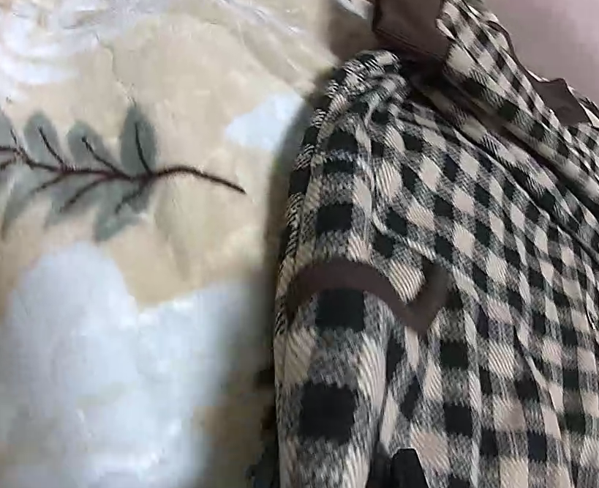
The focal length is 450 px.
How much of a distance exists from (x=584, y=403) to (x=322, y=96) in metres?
0.21

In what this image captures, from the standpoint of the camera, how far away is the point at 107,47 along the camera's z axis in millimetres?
168

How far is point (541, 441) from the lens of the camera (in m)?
0.16

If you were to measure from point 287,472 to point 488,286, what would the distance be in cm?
15.1

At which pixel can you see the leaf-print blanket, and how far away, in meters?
[17, 295], 0.107 meters

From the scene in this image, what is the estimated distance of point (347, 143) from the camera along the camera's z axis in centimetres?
17.6

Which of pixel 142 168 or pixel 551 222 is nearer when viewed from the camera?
pixel 142 168

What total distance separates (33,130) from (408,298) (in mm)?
157

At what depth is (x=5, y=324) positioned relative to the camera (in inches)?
4.01

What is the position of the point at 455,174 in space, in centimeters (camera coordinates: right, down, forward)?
(8.3, -4.0, 23.4)

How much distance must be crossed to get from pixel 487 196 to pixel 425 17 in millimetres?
118

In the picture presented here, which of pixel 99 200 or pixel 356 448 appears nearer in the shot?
pixel 356 448

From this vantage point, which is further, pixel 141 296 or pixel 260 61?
pixel 260 61

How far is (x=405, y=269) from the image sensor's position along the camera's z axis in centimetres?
18.2

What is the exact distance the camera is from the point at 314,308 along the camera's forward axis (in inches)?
5.14

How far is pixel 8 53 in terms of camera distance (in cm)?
15.2

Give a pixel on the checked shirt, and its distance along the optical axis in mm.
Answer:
(492, 310), 200 mm

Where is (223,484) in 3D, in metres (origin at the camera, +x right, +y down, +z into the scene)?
(-0.021, 0.062, 0.106)

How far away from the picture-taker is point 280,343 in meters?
0.13
